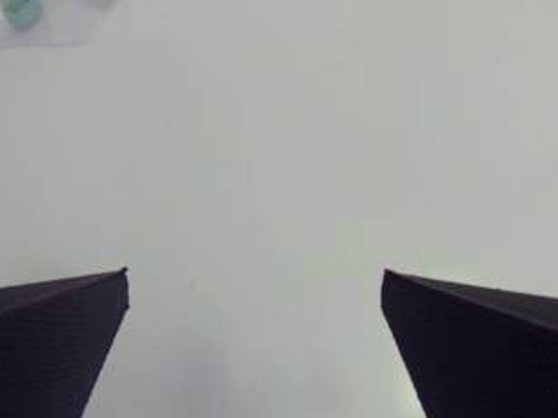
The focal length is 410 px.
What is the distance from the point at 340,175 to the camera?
0.27 metres

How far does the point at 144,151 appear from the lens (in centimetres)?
27.2

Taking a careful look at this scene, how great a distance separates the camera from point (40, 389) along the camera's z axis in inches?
2.42

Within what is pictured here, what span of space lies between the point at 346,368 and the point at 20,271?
0.701 ft

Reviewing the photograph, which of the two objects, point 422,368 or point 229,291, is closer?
point 422,368

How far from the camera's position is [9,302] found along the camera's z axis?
5.7cm

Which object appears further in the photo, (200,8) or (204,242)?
(200,8)

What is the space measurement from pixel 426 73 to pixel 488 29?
0.345 feet

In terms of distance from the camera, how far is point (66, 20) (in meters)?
0.33

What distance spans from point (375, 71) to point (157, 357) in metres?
0.25

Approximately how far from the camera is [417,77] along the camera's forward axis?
0.30 meters

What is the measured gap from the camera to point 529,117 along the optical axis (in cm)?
29.1

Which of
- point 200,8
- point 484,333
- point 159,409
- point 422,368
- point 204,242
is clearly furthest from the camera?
point 200,8

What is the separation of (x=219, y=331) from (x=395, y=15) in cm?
29.8

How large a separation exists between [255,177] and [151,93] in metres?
0.11

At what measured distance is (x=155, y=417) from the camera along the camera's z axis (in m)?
0.20

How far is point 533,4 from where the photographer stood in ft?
1.17

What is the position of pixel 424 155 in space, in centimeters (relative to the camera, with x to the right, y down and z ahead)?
(10.1, -3.6, 27.4)

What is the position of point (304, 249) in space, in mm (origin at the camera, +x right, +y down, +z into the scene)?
(15, 25, 247)

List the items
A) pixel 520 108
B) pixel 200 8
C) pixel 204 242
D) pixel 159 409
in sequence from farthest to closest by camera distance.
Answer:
pixel 200 8
pixel 520 108
pixel 204 242
pixel 159 409

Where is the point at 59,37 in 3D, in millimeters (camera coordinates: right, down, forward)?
(-203, -156, 320)

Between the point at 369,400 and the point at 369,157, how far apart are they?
155 millimetres

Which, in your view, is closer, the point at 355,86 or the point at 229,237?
the point at 229,237
